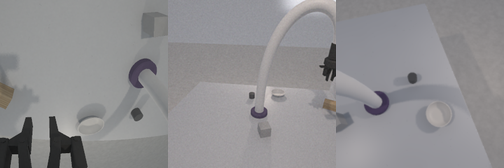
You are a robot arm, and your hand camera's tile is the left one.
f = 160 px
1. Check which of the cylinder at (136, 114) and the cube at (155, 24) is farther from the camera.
the cylinder
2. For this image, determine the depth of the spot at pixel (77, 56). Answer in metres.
0.366 metres
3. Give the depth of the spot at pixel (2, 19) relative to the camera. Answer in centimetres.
27.2 centimetres
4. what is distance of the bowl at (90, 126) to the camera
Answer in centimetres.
52.5 centimetres
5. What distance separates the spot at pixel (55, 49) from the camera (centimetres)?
34.3 centimetres
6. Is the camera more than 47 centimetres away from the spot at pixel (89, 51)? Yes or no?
no
